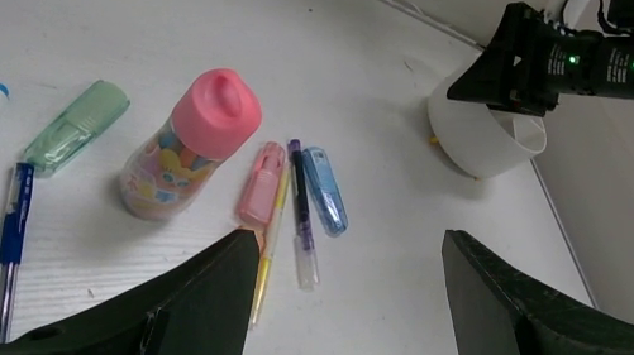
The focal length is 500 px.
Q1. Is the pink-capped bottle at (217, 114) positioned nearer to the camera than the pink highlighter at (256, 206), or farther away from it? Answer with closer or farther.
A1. closer

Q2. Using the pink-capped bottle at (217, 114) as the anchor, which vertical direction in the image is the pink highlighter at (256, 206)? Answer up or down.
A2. down

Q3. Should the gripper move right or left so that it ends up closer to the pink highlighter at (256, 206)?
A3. left

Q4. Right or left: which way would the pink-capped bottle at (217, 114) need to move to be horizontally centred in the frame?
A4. right

